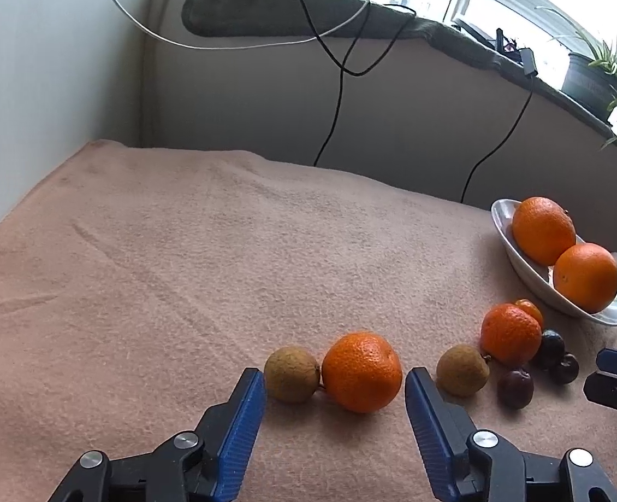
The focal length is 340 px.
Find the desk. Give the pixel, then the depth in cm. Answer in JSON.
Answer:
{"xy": [167, 275], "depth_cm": 18.1}

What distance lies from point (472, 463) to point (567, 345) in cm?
22.0

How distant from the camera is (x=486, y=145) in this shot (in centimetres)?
44.3

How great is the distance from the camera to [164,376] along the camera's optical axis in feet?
0.435

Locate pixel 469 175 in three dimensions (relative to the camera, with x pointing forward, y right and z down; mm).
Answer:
(463, 241, -121)

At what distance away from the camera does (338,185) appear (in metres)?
0.300

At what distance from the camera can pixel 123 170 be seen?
0.257 metres

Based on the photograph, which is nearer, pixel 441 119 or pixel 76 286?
pixel 76 286

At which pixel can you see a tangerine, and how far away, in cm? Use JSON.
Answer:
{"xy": [361, 371], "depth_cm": 12.9}

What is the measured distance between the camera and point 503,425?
140 millimetres

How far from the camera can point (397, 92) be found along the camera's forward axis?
400mm

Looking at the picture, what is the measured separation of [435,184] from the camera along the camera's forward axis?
18.93 inches

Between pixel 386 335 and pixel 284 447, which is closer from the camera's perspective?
pixel 284 447

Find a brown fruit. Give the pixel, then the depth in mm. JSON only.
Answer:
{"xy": [291, 374], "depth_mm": 131}

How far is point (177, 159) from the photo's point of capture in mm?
287

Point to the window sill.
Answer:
(320,23)

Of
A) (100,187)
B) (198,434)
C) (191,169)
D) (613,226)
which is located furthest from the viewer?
(613,226)

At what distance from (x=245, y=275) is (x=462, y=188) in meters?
0.419

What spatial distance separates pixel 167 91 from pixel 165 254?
31.6 cm

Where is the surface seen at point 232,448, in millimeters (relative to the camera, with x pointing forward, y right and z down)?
(74, -21, 50)

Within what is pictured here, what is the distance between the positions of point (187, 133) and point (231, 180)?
221 mm
